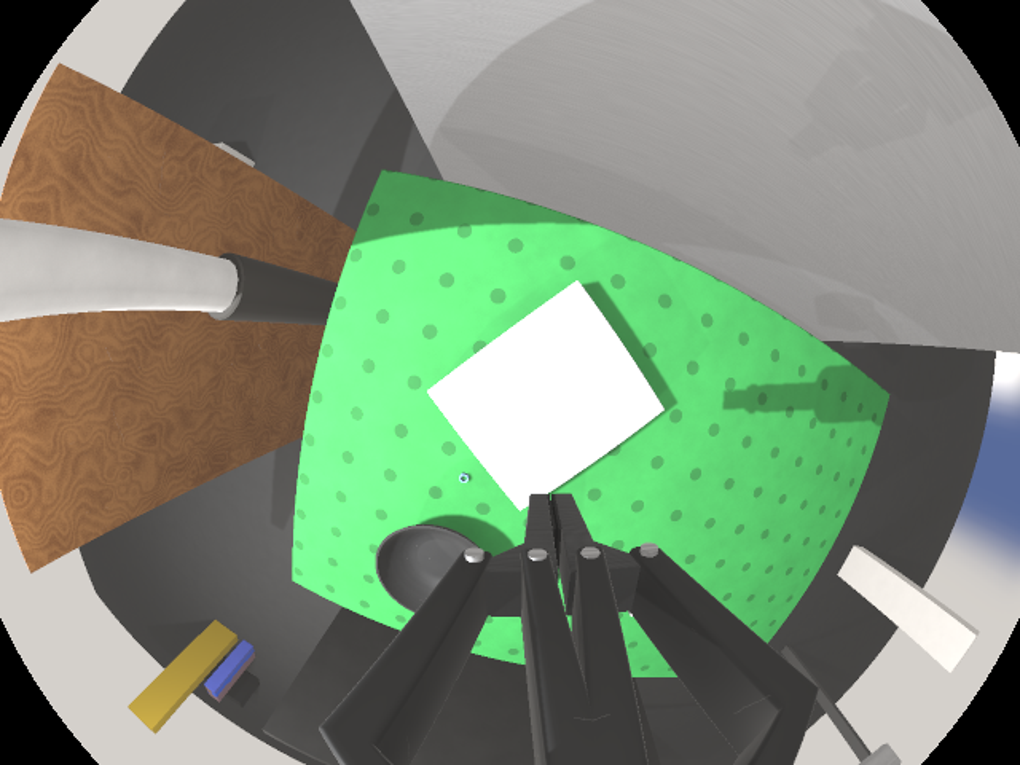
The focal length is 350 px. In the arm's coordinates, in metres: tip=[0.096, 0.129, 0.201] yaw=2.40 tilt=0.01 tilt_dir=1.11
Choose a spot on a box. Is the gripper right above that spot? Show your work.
Box: at (547, 397)
Spot straight below the gripper: (533, 409)
Offset right in the picture ≈ 0.012 m
Offset up in the picture ≈ 0.010 m
Picture right, in the arm's axes = (cos(yaw), sin(yaw)) = (cos(2.40), sin(2.40)) = (-0.737, 0.675)
Picture up, in the arm's axes = (-sin(yaw), cos(yaw)) = (-0.675, -0.737)
Move = offset right * picture right + offset up * picture up = 0.012 * (-0.737, 0.675) + 0.010 * (-0.675, -0.737) = (-0.016, 0.001) m
New position = tip + move = (0.096, 0.129) + (-0.016, 0.001) = (0.080, 0.130) m
Length of the move = sqrt((-0.016)^2 + 0.001^2) = 0.016 m
Lined up (within 0.02 m)? 0.016 < 0.02, so yes
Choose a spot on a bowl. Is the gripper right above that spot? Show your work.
Bowl: at (418, 561)
Spot straight below the gripper: (533, 409)
Offset right in the picture ≈ -0.135 m
Offset up in the picture ≈ -0.200 m
Picture right, in the arm's axes = (cos(yaw), sin(yaw)) = (cos(2.40), sin(2.40)) = (-0.737, 0.675)
Picture up, in the arm's axes = (-sin(yaw), cos(yaw)) = (-0.675, -0.737)
Move = offset right * picture right + offset up * picture up = -0.135 * (-0.737, 0.675) + (-0.200) * (-0.675, -0.737) = (0.234, 0.056) m
New position = tip + move = (0.096, 0.129) + (0.234, 0.056) = (0.330, 0.185) m
Length of the move = sqrt(0.234^2 + 0.056^2) = 0.241 m
Lined up (within 0.02 m)? 0.241 >= 0.02, so no
